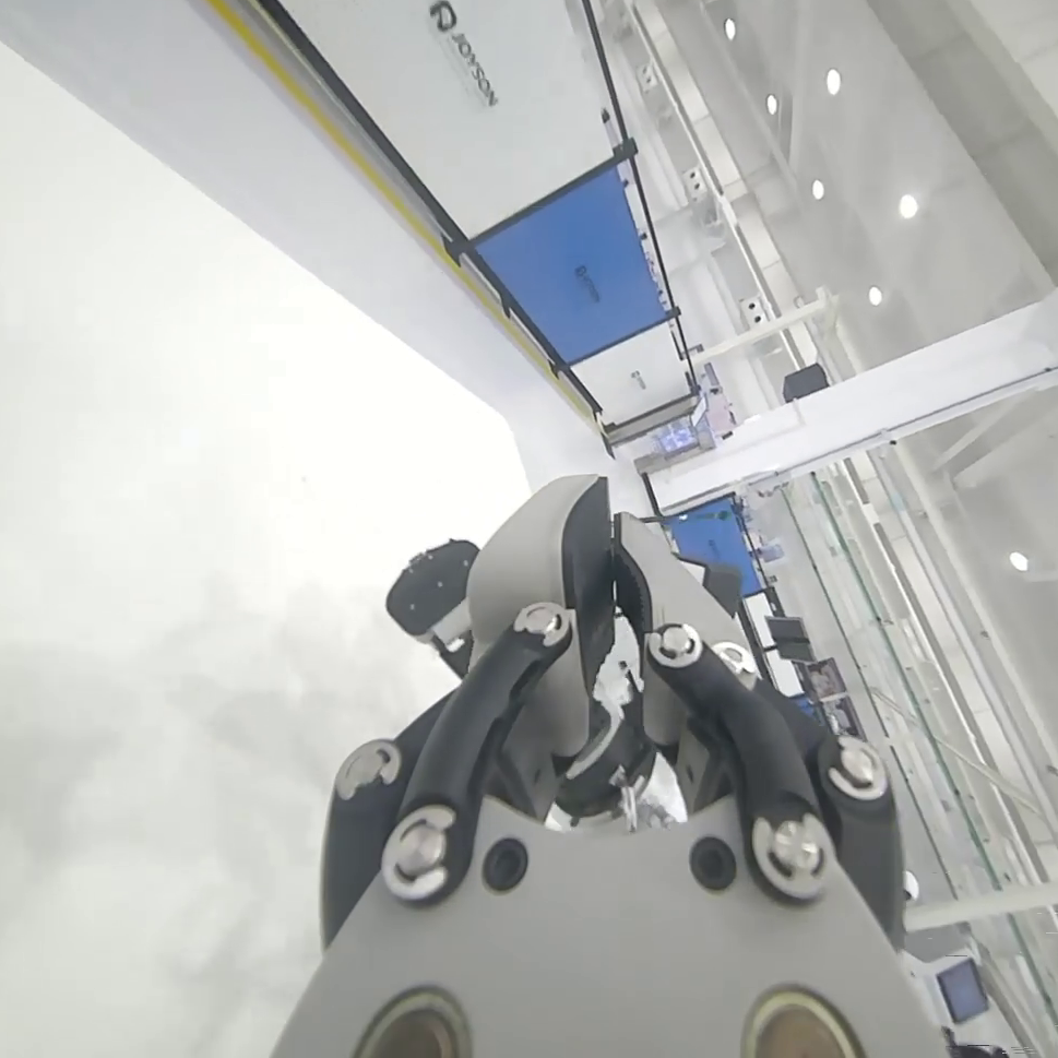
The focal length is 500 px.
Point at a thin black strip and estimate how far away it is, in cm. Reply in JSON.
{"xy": [625, 151], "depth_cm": 188.0}
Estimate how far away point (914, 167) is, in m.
3.34
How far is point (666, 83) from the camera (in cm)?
450.3
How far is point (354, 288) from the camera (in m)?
1.47
